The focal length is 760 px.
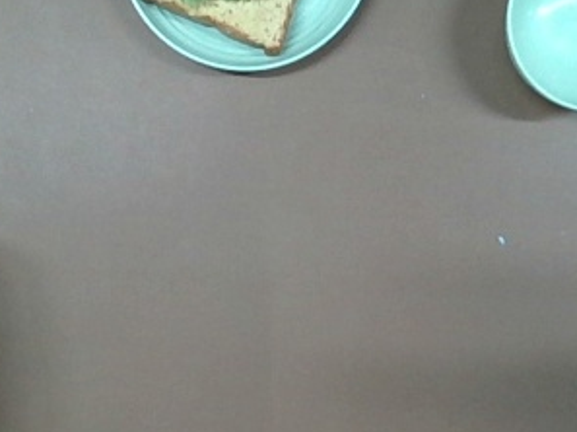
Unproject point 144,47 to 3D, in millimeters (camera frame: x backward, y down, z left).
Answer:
(-614, -135, 117)

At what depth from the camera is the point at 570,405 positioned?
627 millimetres

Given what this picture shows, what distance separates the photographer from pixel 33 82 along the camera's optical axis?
61.4 centimetres

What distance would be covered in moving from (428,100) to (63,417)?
15.86 inches

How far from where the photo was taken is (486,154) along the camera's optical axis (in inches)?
24.38

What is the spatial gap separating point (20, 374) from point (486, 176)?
422 millimetres

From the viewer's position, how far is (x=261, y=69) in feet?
1.974

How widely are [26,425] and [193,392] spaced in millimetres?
148

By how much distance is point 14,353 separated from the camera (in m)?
0.623

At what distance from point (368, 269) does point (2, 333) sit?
0.312 m

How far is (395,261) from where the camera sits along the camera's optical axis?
62.2 centimetres

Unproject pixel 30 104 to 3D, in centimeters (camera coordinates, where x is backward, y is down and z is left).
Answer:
(-61.5, -9.1, 21.2)

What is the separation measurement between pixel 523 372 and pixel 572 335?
5.0 centimetres

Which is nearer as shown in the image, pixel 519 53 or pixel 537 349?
pixel 519 53

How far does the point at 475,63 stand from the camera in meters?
0.616

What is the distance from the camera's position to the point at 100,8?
61.3cm

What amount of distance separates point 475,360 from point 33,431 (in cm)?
37.8

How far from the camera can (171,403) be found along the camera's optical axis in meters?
0.625

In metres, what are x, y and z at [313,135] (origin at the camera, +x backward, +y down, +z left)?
(-0.618, -0.065, -0.020)
